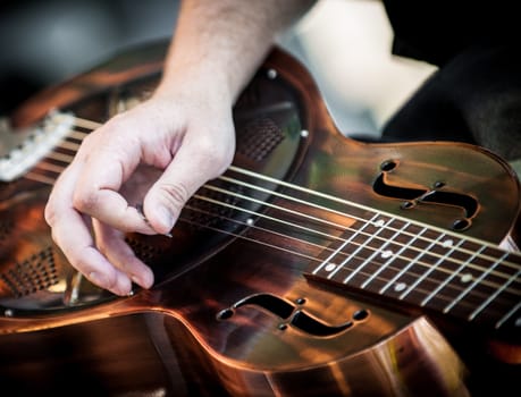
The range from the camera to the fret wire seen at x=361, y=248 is 28.1 inches.
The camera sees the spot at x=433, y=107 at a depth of 36.2 inches.
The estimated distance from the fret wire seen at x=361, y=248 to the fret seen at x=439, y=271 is 2.3 inches.
